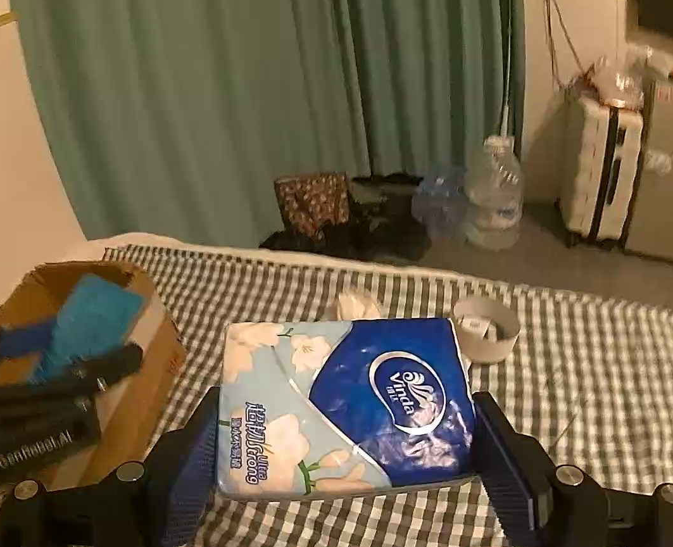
> what depth is the checked cover at pixel (636,406) at
Use a full sentence.
From where the picture was taken, the checked cover at pixel (636,406) is about 30 cm away.
> What's the depth of the blue pack at pixel (94,316) in this frame? Use a full sentence.
The z-distance from the camera to the blue pack at pixel (94,316) is 18 cm.
> Depth reading at point (418,192)? Use a full sentence.
From the viewpoint of this photo, point (418,192) is 157 cm away.
> Estimate the real-world distance between the blue pack at pixel (94,316) and point (418,192). Use a full sentence.
In the real scene, the blue pack at pixel (94,316) and point (418,192) are separated by 151 cm, point to point.
> how far away is point (534,301) from the camera in this shot
Tell me briefly.
Point (534,301) has a depth from the camera of 42 cm.
> Which is further into the scene, point (145,194) or point (239,106)? Use a full sentence.
Looking at point (145,194) and point (239,106), the one further back is point (239,106).
